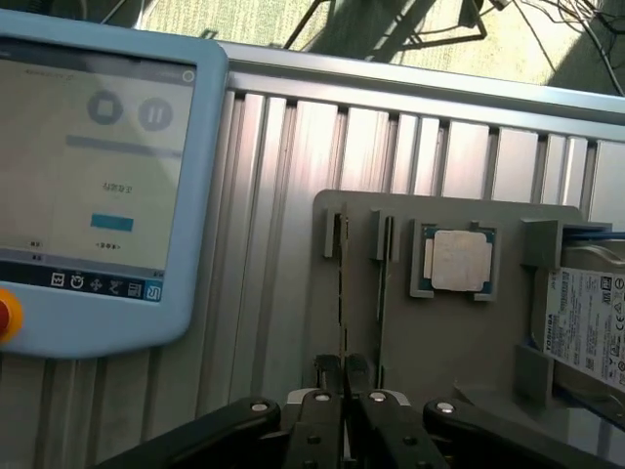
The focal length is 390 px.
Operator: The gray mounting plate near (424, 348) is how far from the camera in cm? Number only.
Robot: 29.0
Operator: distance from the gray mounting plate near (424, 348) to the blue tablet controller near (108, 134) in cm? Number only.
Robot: 27.3
